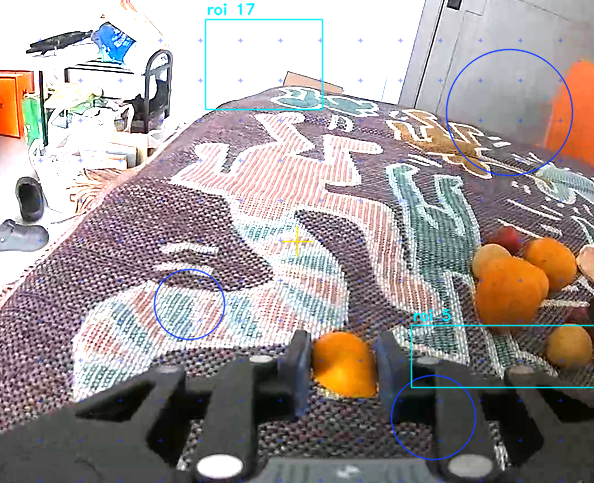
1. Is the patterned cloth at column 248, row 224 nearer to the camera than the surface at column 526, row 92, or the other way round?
patterned cloth at column 248, row 224
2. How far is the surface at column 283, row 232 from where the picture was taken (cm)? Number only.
26.1
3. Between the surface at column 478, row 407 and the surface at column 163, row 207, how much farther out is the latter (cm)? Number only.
18.5
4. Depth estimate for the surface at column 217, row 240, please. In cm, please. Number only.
24.9
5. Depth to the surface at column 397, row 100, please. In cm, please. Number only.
165.5
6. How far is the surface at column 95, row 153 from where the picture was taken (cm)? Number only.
112.1
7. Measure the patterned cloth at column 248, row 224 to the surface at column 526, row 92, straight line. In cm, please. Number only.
170.3
